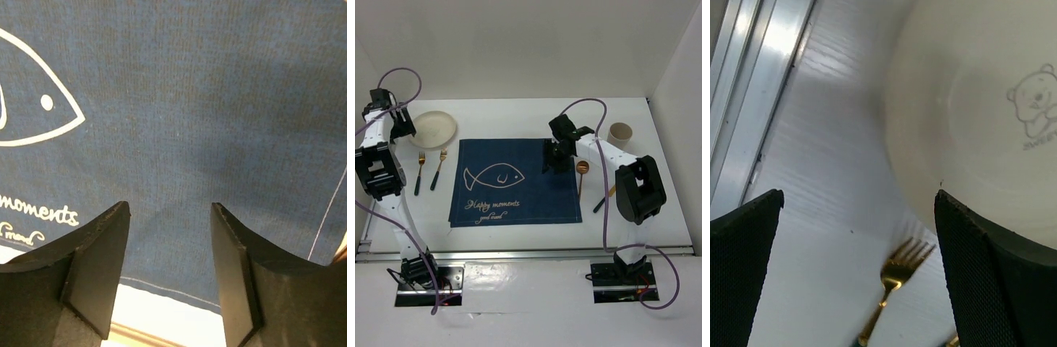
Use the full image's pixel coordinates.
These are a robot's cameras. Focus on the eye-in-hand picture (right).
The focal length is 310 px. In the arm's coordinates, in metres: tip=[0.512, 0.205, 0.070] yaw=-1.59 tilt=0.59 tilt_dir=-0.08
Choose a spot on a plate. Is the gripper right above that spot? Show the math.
Plate: at (1010, 101)
Going straight down, the gripper lands at: (855, 162)
Error right in the picture ~ 0.092 m
Error up in the picture ~ 0.039 m
Picture right, in the arm's axes = (cos(yaw), sin(yaw)) = (cos(-1.59), sin(-1.59)) = (-0.019, -1.000)
Picture up, in the arm's axes = (-sin(yaw), cos(yaw)) = (1.000, -0.019)
Move = error right * picture right + error up * picture up = 0.092 * (-0.019, -1.000) + 0.039 * (1.000, -0.019) = (0.037, -0.093) m
New position = tip + move = (0.512, 0.205) + (0.037, -0.093) = (0.549, 0.112) m
Length of the move = sqrt(0.037**2 + (-0.093)**2) = 0.100 m
Lined up (within 0.02 m)? 0.100 >= 0.02, so no
